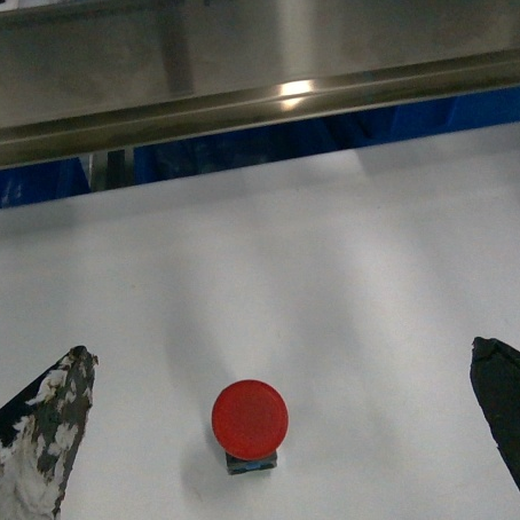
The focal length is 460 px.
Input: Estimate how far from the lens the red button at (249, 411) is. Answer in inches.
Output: 8.9 in.
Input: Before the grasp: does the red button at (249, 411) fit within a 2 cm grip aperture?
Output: No.
